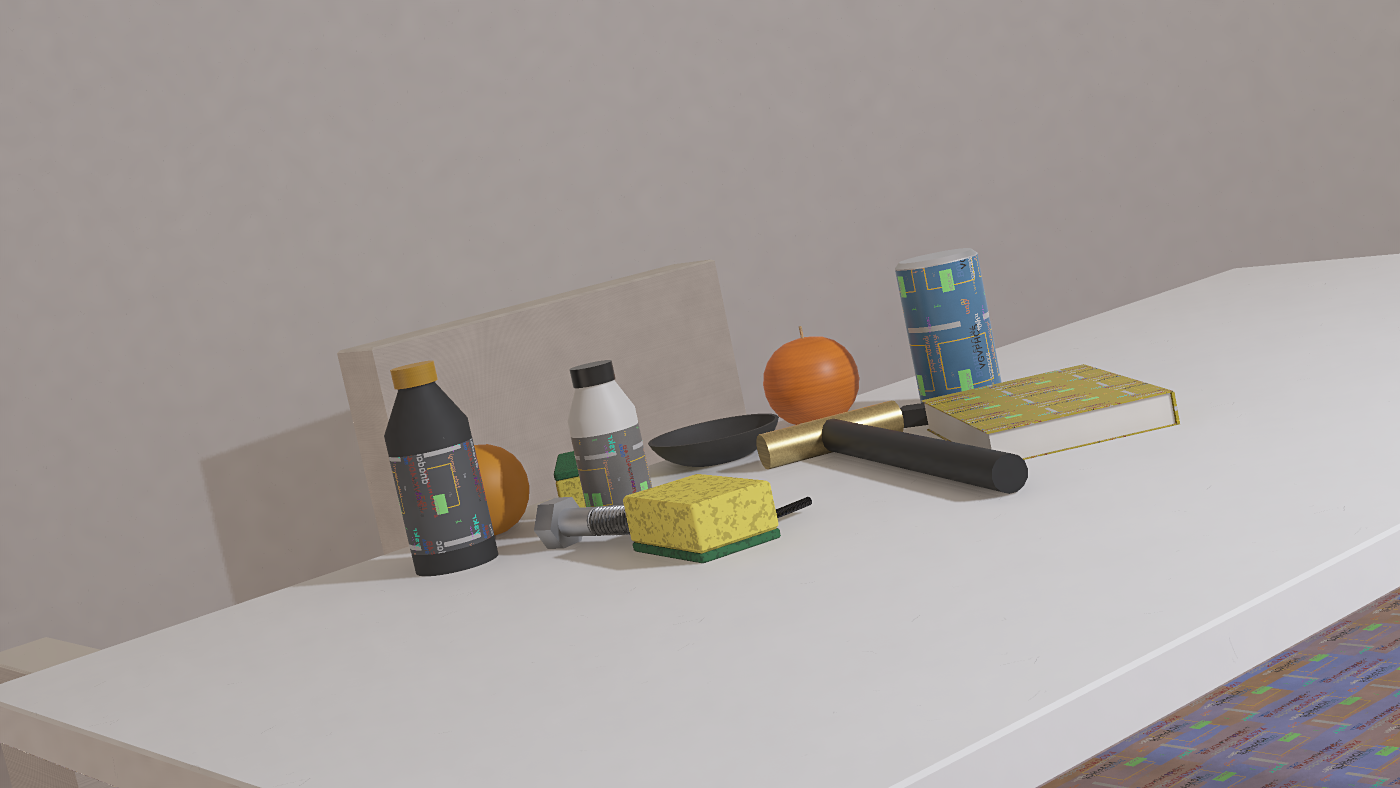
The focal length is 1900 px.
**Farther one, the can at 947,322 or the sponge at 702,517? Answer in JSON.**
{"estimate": "can"}

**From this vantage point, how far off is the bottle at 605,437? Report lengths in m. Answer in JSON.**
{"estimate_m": 1.30}

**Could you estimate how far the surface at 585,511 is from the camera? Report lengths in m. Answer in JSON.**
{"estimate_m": 1.27}

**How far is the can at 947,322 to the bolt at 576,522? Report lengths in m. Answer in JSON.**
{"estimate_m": 0.37}

